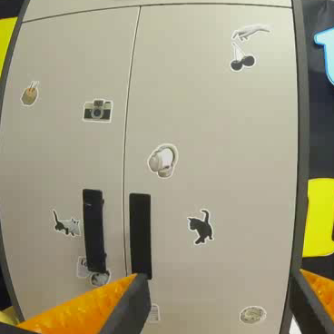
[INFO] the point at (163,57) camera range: 18 in.
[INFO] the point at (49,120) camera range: 20 in.
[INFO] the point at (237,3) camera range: 17 in.
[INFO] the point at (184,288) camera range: 18 in.
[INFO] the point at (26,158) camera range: 21 in.
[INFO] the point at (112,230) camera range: 19 in.
